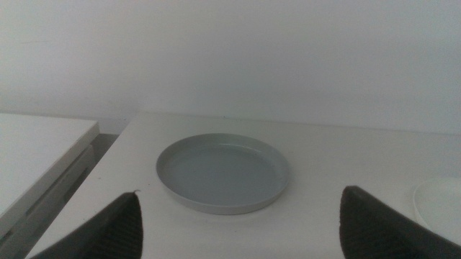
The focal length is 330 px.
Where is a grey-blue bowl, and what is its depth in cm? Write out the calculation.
Location: (221, 173)
Opposite edges: (157, 174), (289, 174)
Apparent size = 289 - 157 = 132 px
Physical size ≈ 17.9 cm
Distance from the camera = focal length * physical size / apparent size = 330 * 17.9 / 132 = 44.7 cm
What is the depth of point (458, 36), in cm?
55.4
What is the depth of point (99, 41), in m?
0.586
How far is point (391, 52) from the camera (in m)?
0.572
